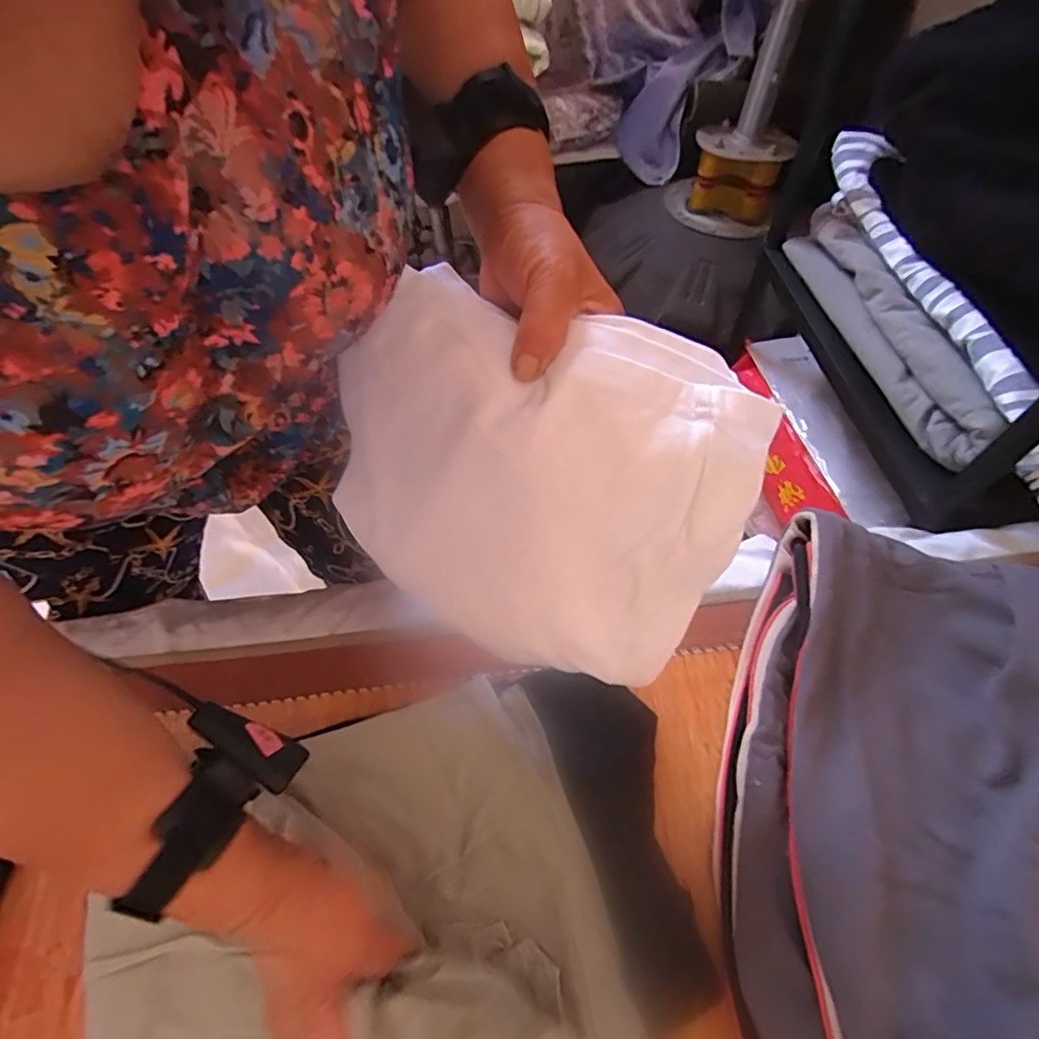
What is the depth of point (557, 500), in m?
0.320
